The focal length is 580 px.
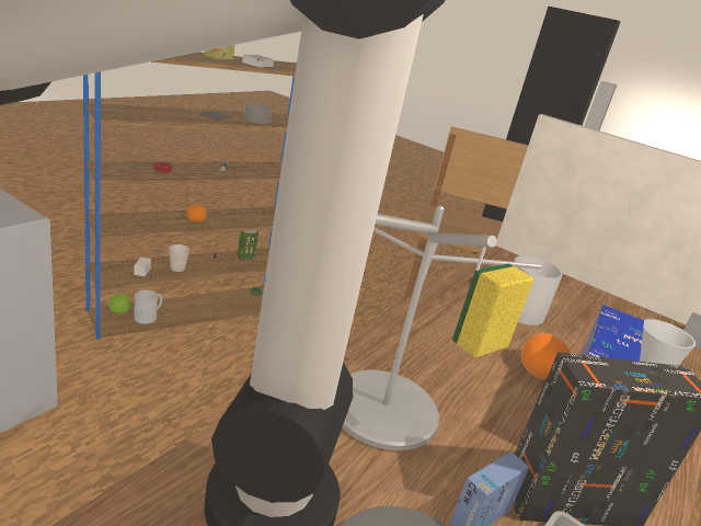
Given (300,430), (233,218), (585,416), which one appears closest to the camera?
(300,430)

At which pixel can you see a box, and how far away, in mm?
[606,438], 618 mm

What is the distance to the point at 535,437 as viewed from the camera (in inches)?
25.78

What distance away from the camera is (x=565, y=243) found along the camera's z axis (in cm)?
140.0

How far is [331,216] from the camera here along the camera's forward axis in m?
0.426

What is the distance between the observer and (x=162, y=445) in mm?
1772

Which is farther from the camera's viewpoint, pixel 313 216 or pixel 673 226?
pixel 673 226

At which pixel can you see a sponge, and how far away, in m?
(492,309), 0.581 m

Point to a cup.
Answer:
(664, 350)

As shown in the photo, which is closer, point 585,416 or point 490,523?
point 585,416

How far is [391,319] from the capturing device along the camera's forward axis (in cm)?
101.5

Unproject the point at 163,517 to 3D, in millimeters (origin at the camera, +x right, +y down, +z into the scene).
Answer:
(-189, 258, 582)

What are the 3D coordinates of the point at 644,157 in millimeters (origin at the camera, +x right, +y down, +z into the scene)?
(640, -230, 1253)

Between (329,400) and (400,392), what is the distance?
30.7cm

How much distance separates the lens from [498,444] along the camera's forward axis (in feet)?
2.551

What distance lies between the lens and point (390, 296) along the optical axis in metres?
2.904

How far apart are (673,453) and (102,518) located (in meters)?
0.608

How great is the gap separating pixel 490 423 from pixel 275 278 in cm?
48.3

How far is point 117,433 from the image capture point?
5.841 ft

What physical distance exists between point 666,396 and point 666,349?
0.404 metres
